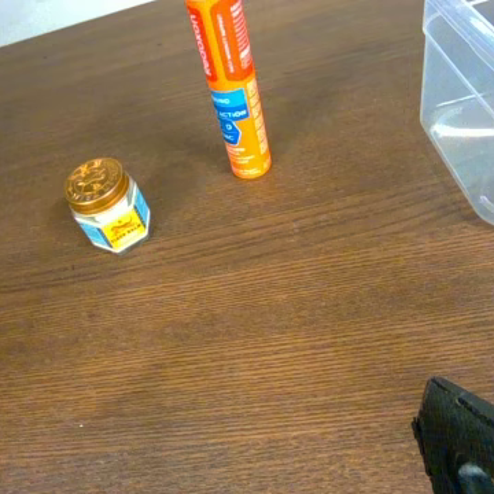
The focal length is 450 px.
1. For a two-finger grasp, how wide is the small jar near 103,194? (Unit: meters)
0.042 m
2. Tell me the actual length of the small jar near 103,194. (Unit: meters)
0.059 m
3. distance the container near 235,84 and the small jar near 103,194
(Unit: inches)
3.9 in
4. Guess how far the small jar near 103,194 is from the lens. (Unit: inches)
10.3 in
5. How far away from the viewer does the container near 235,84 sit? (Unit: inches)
9.9 in
